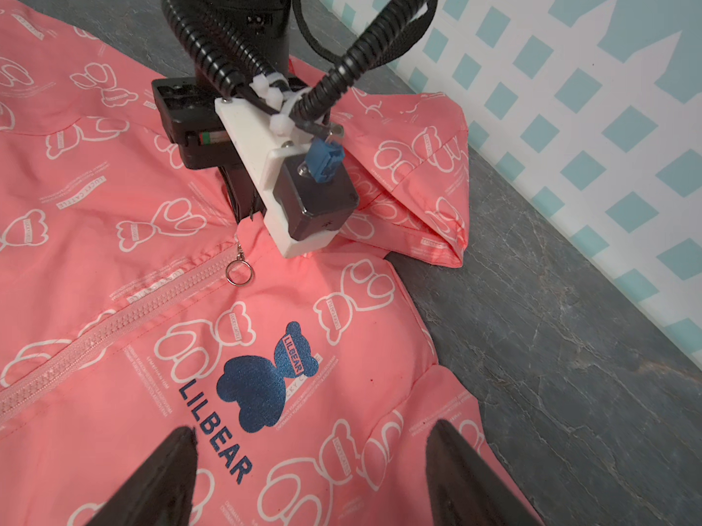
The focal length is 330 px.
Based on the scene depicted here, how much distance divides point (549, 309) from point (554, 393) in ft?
0.261

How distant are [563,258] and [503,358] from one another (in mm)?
159

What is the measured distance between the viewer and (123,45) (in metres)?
0.364

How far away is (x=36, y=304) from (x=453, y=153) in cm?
35.0

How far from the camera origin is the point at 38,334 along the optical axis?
0.598 ft

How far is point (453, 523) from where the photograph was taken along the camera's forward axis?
85 mm

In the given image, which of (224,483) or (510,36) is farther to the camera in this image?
(510,36)

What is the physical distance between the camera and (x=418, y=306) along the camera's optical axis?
0.295 m

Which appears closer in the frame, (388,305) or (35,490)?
(35,490)

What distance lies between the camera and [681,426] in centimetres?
31.2

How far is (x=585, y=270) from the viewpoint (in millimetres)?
389

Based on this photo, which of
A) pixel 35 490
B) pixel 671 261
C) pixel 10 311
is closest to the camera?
pixel 35 490

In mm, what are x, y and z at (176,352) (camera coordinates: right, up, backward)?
(-116, -55, -202)

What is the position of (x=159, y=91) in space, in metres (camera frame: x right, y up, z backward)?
(-0.119, 0.099, -0.190)

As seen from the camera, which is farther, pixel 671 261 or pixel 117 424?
pixel 671 261

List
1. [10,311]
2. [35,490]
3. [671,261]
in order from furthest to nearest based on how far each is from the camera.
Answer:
[671,261] > [10,311] > [35,490]

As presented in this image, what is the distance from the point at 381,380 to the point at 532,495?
0.410 feet

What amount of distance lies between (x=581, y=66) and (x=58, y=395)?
53.2 centimetres

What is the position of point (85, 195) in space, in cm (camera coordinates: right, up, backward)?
(-21.5, 5.1, -23.8)

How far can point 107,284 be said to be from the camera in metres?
0.210

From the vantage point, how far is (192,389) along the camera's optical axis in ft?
0.640

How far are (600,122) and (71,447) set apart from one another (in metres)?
0.526

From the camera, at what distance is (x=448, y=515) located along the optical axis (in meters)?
0.087
